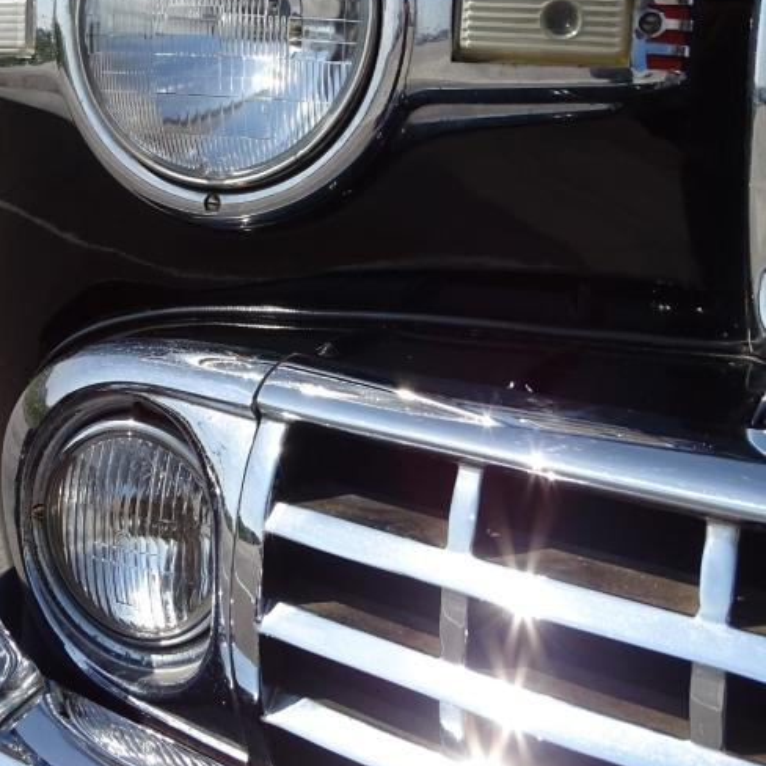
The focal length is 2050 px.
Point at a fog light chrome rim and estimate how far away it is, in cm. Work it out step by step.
Location: (142, 572)
Endpoints: (94, 421), (148, 688)
Size in the image = √((148 − 94)² + (688 − 421)²) = 272 px
Physical size ≈ 14.8 cm
Depth = focal length × physical size ÷ size in the image = 2050 × 14.8 ÷ 272 = 111.5 cm
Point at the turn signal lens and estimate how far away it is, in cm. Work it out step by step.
Location: (132, 531)
Endpoints: (99, 426), (165, 641)
Size in the image = √((165 − 99)² + (641 − 426)²) = 225 px
Physical size ≈ 12.2 cm
Depth = focal length × physical size ÷ size in the image = 2050 × 12.2 ÷ 225 = 111.2 cm
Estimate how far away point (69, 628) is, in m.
1.135
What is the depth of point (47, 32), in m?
1.124
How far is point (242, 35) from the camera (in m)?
1.072
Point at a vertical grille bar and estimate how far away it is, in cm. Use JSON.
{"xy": [710, 680], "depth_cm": 88.7}
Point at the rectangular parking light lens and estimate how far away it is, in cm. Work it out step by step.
Location: (543, 21)
Endpoints: (455, 18), (631, 24)
Size in the image = √((631 − 455)² + (24 − 18)²) = 176 px
Physical size ≈ 8.7 cm
Depth = focal length × physical size ÷ size in the image = 2050 × 8.7 ÷ 176 = 101.3 cm
